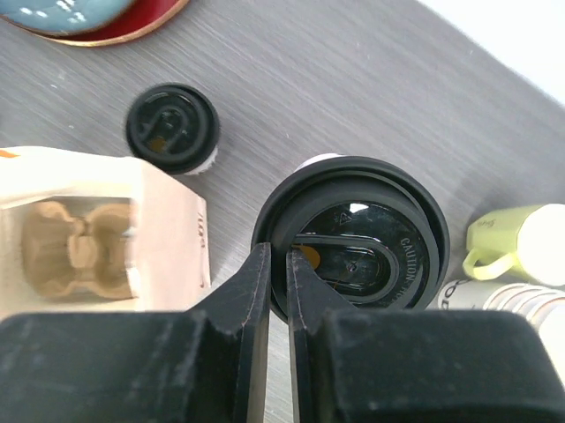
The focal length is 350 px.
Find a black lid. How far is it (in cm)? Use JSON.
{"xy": [173, 122], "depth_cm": 32.2}
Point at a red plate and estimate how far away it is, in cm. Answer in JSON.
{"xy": [146, 15], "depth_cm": 43.6}
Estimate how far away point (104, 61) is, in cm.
43.7
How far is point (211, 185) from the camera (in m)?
0.44
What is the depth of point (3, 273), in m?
0.37
